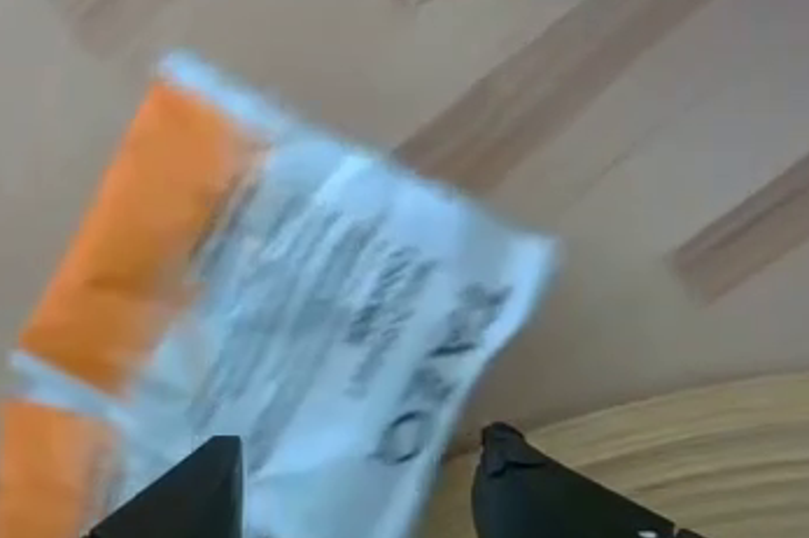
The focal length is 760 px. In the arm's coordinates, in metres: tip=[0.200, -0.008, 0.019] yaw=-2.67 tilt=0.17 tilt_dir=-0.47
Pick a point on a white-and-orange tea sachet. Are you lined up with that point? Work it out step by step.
White-and-orange tea sachet: at (304, 425)
Going straight down, the gripper lands at: (375, 427)
Offset right in the picture ≈ -0.013 m
Offset up in the picture ≈ 0.000 m
Picture right, in the arm's axes = (cos(yaw), sin(yaw)) = (cos(-2.67), sin(-2.67)) = (-0.891, -0.454)
Picture up, in the arm's axes = (-sin(yaw), cos(yaw)) = (0.454, -0.891)
Move = offset right · picture right + offset up · picture up = -0.013 · (-0.891, -0.454) + 0.000 · (0.454, -0.891) = (0.012, 0.006) m
Target = tip + move = (0.200, -0.008) + (0.012, 0.006) = (0.212, -0.002) m
Length of the move = √(0.012² + 0.006²) = 0.013 m
Lined up (within 0.02 m)? 0.013 < 0.02, so yes
